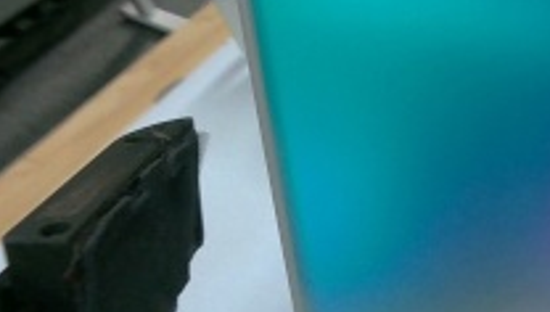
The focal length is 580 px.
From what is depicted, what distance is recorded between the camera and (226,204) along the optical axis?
35.2cm

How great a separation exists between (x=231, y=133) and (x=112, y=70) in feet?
4.91

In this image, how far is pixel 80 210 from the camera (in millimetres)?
71

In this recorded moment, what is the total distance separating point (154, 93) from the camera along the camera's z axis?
496 millimetres

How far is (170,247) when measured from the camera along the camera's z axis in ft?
0.29

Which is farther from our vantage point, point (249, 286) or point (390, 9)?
point (249, 286)

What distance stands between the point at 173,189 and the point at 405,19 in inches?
1.99

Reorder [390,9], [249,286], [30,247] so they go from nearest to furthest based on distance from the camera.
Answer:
[30,247]
[390,9]
[249,286]

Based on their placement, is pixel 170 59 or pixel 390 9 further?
pixel 170 59

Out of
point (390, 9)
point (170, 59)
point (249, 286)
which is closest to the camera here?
point (390, 9)

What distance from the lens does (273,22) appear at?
0.342 ft

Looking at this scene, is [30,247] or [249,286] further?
[249,286]

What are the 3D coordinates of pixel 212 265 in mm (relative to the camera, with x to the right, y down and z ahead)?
(-32, 60, 325)

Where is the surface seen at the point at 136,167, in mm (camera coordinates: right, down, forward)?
(-18, 2, 81)

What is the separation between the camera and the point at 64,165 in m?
0.47

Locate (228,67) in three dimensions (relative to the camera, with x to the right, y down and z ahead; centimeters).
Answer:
(-3.4, -6.8, 44.8)

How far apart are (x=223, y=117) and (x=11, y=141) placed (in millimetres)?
1475

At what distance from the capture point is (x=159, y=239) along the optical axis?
3.30 inches

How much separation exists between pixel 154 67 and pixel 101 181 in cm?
46.2

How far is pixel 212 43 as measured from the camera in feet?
1.71

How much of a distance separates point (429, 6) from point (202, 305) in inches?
9.53

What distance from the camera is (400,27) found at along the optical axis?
103mm

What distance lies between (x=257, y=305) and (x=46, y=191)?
0.755 ft
